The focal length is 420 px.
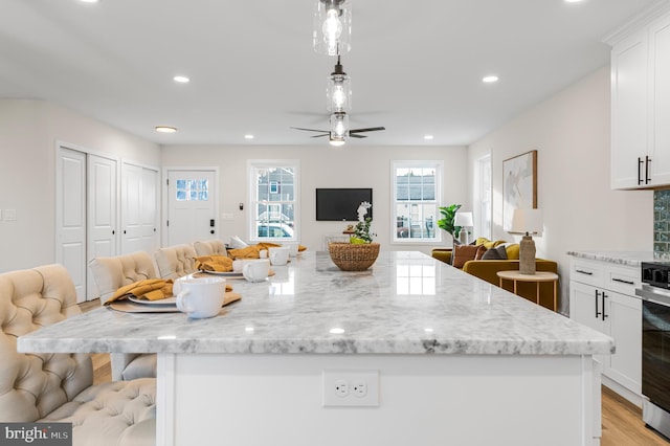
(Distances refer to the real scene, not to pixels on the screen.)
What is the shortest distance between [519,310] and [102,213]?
623cm

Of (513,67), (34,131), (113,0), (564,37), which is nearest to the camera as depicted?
(113,0)

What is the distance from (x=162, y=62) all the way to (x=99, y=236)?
332 cm

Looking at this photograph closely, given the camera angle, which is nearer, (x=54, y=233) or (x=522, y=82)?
(x=522, y=82)

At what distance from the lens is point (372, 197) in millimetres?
7660

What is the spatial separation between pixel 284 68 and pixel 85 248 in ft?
12.5

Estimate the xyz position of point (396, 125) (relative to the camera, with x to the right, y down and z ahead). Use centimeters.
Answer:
(88, -140, 603)

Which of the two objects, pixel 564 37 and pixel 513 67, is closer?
pixel 564 37

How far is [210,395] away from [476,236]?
7124 mm

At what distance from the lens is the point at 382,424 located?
84 cm

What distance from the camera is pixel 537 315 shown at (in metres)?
1.01

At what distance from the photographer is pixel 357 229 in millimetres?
2080

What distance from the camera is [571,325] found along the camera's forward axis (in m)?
0.92

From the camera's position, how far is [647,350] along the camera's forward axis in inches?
91.0

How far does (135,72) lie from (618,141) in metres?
4.06

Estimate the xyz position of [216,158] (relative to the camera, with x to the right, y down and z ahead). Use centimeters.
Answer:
(-217, -118, 771)

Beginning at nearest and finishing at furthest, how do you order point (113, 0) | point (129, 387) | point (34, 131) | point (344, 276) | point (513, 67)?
1. point (129, 387)
2. point (344, 276)
3. point (113, 0)
4. point (513, 67)
5. point (34, 131)

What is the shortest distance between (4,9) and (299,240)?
5464 mm

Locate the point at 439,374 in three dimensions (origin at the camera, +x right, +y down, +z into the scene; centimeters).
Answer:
(21, 30, 83)

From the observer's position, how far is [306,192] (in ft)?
25.3

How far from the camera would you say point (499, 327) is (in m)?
0.90

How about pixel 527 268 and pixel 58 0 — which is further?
pixel 527 268

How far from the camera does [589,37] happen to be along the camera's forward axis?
122 inches
